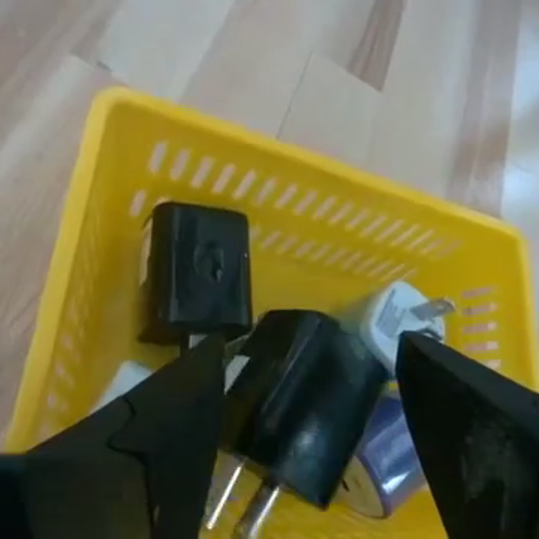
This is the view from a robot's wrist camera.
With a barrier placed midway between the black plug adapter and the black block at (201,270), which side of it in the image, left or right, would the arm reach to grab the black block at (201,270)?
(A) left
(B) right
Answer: (A) left
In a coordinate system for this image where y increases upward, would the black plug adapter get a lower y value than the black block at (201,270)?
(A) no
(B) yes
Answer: (B) yes
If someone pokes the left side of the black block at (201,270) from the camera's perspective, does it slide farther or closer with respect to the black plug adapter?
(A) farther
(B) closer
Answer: (B) closer
